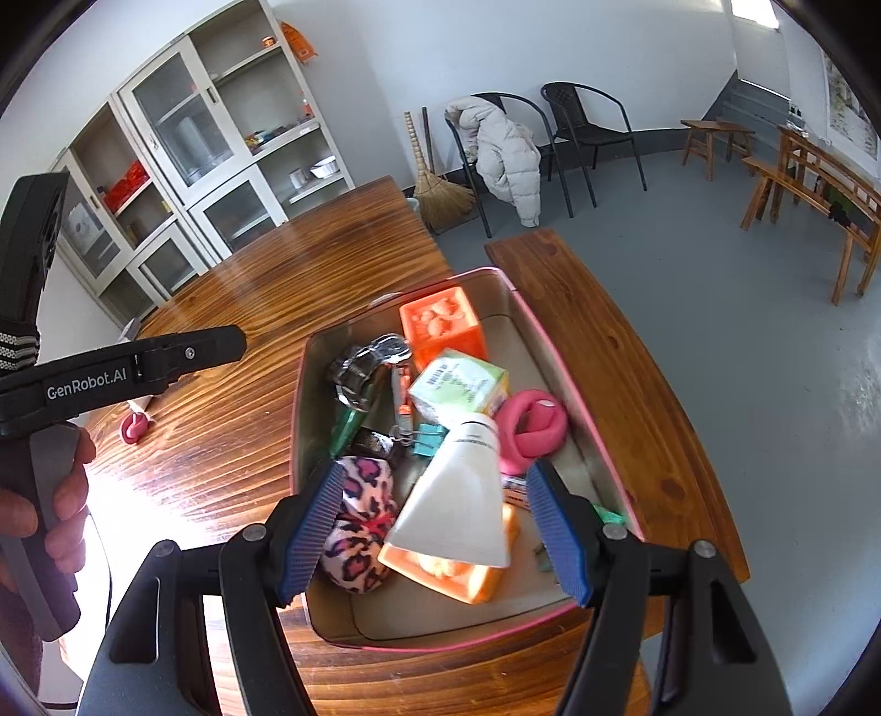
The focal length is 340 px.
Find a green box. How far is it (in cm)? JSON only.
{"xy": [460, 383], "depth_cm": 21.8}
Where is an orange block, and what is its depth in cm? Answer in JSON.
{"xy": [444, 325], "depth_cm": 24.6}
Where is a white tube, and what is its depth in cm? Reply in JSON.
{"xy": [463, 496], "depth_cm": 14.0}
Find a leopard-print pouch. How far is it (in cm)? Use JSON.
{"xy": [358, 524], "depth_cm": 18.8}
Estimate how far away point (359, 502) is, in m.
0.19
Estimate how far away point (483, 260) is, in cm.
160.3
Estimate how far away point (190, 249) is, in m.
1.36
